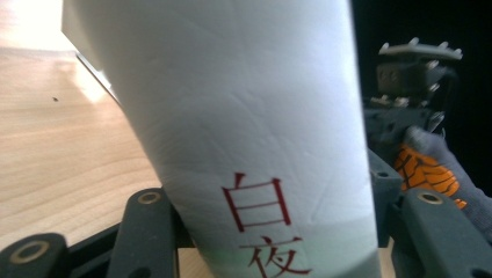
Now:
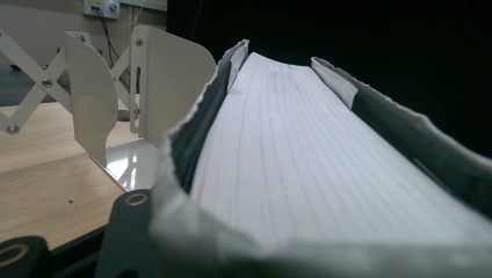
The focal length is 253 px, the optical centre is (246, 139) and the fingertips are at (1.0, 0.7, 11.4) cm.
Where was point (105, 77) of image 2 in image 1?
out of view
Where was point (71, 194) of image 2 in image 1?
[55, 91]
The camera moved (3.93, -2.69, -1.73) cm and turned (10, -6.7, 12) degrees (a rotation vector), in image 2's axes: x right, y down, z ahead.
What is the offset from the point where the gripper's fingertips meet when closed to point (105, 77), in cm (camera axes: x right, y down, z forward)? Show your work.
In image 1: out of view, so can't triangulate
Depth by eye: about 23.7 cm
Right of the camera: about -13.4 cm
Down from the camera: about -5.9 cm
Offset = (right, down, depth) - fingertips = (-13.4, -5.9, 23.7) - (1.0, 0.7, 11.4) = (-14.4, -6.6, 12.3) cm
Would closing now pinch that exact spot? no
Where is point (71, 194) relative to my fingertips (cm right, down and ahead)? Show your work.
In image 1: (55, 91)
Lens distortion: small
Corrected for the turn = (55, 91) rotated by (-10, 6.7, -12) degrees = (98, 172)
Shift in x = 98 - 71 = 27 px
Pixels from centre = 98 - 246 = -148 px
Depth = (focal length * move right - pixels from centre * move ahead) / shift = (253 * 3.93 - (-148) * (-1.73)) / 27 = (994.29 - 256.04) / 27 = 738.25 / 27 = 27.3 cm
Right of the camera: about -19.1 cm
Down from the camera: about 6.0 cm
Offset = (right, down, depth) - fingertips = (-19.1, 6.0, 27.3) - (1.0, 0.7, 11.4) = (-20.1, 5.3, 15.9) cm
Would closing now pinch that exact spot? no
